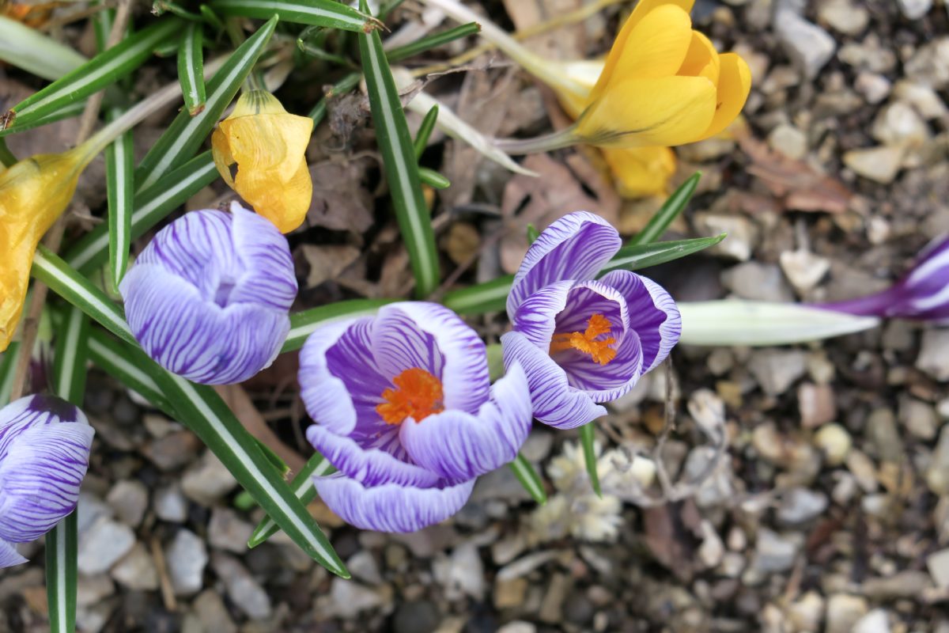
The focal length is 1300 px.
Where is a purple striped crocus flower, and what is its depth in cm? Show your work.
Location: (408, 414)
Opposite edges: (379, 309), (436, 522)
Apparent size = √((436 - 379)² + (522 - 309)²) = 220 px
True size ≈ 4.2 cm
Depth = focal length · true size / apparent size = 1300 · 4.2 / 220 = 24.8 cm
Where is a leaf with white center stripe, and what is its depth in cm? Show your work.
Location: (200, 415)
Opposite edges: (41, 247), (348, 574)
Apparent size = √((348 - 41)² + (574 - 247)²) = 449 px
True size ≈ 10.1 cm
Depth = focal length · true size / apparent size = 1300 · 10.1 / 449 = 29.2 cm
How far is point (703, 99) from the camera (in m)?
0.281
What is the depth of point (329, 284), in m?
0.369
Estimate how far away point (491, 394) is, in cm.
24.7
